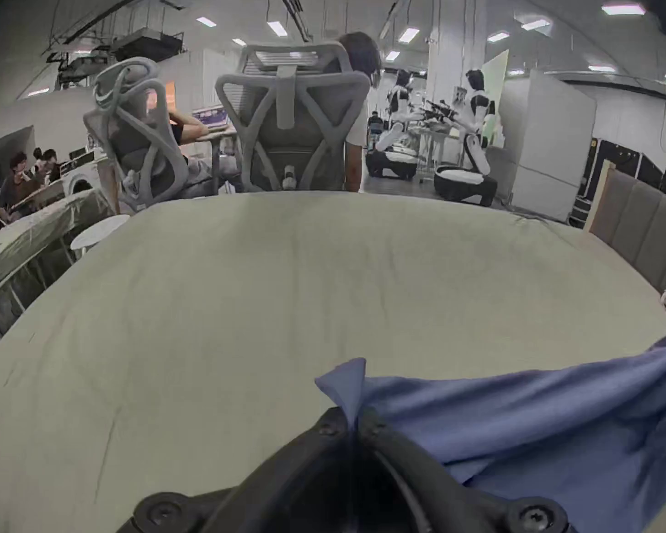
How much more distant than the surface at (391, 307) is the surface at (493, 93)? -> 209.9 centimetres
Depth reading at the surface at (542, 181)? -> 234.1 centimetres
How far back from the lens is the surface at (397, 355)? -> 28.5 centimetres
Can you estimate how far the surface at (397, 355) is from the surface at (306, 92)? -> 82.2 centimetres
distance from camera to the surface at (435, 133)? -> 310.6 centimetres
